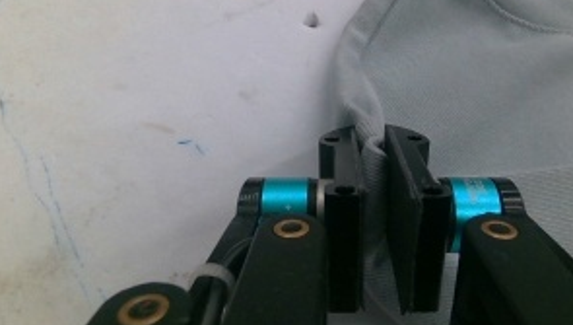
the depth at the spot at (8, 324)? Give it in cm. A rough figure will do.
Approx. 10 centimeters

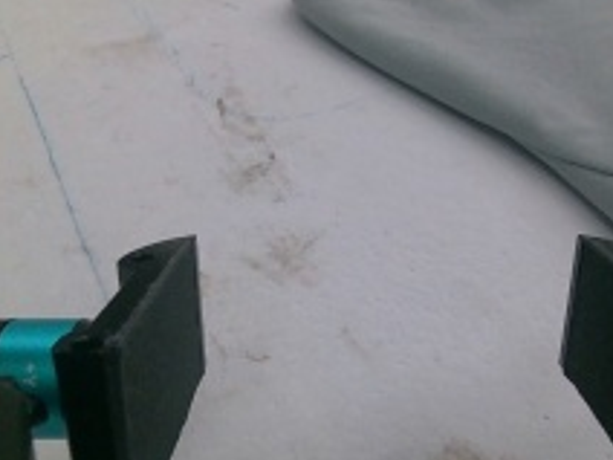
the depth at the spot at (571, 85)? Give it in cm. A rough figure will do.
Approx. 20 centimeters

